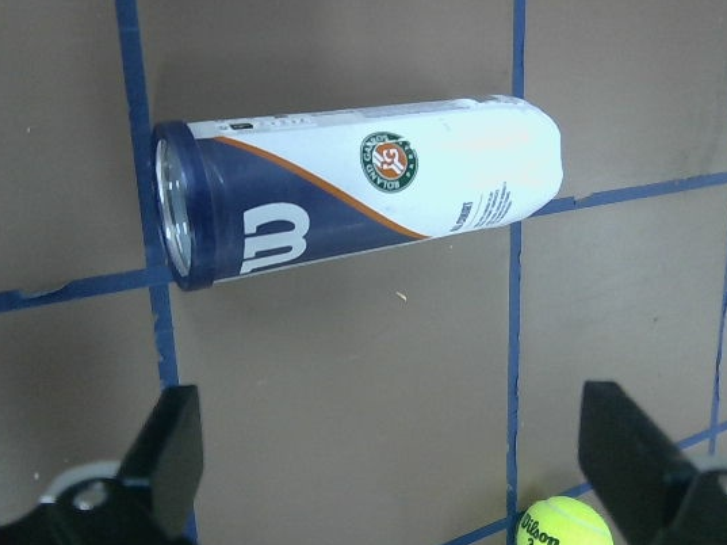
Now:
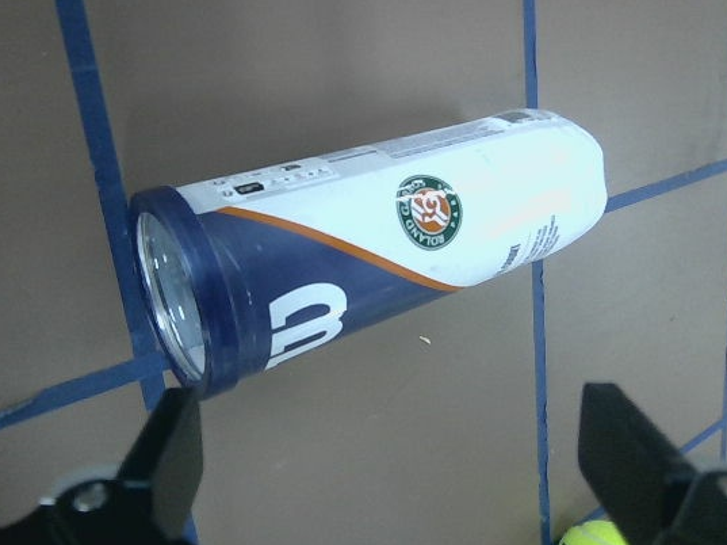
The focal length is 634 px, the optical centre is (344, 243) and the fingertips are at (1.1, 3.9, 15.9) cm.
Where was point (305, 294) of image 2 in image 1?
[274, 210]
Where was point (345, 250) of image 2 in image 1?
[311, 180]
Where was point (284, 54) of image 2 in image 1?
[295, 32]
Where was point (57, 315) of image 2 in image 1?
[89, 221]
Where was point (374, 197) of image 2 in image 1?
[342, 143]
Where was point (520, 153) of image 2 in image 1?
[481, 127]
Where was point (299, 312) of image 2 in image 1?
[268, 224]
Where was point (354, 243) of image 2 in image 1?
[319, 176]
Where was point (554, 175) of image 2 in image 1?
[508, 147]
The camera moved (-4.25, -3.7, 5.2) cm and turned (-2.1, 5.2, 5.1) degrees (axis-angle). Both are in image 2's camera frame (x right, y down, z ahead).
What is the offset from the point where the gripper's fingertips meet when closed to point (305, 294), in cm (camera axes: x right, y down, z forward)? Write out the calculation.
Same point in image 1: (274, 210)
Lens distortion: small
With the camera's turn undone = (274, 210) rotated by (2.1, -5.2, -5.1) degrees = (211, 195)
Shift in y = 195 - 294 = -99 px
Pixels from centre = 195 - 243 = -48 px
Depth = (focal length * move down - pixels from centre * move ahead) / shift = (634 * (-3.7) - (-48) * 5.2) / (-99) = (-2345.8 - (-249.6)) / (-99) = -2096.2 / (-99) = 21.2 cm
Right of the camera = (x - centre x) * depth / focal length = (305 - 344) * 21.2 / 634 = -1.3 cm
Down from the camera = (y - centre y) * depth / focal length = (294 - 243) * 21.2 / 634 = 1.7 cm
From the fingertips = (right, down, depth) - fingertips = (-1.3, 1.7, 21.2) - (1.1, 3.9, 15.9) = (-2.4, -2.2, 5.3) cm
Between the fingers? no
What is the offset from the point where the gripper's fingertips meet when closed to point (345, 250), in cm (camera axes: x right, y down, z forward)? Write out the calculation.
Same point in image 1: (311, 180)
Lens distortion: small
With the camera's turn undone = (311, 180) rotated by (2.1, -5.2, -5.1) degrees = (246, 162)
Shift in x = 246 - 345 = -99 px
Pixels from centre = 246 - 344 = -98 px
Depth = (focal length * move right - pixels from centre * move ahead) / shift = (634 * (-4.25) - (-98) * 5.2) / (-99) = (-2694.5 - (-509.6)) / (-99) = -2184.9 / (-99) = 22.1 cm
Right of the camera = (x - centre x) * depth / focal length = (345 - 344) * 22.1 / 634 = 0.0 cm
Down from the camera = (y - centre y) * depth / focal length = (250 - 243) * 22.1 / 634 = 0.2 cm
From the fingertips = (right, down, depth) - fingertips = (0.0, 0.2, 22.1) - (1.1, 3.9, 15.9) = (-1.1, -3.7, 6.2) cm
Between the fingers? no
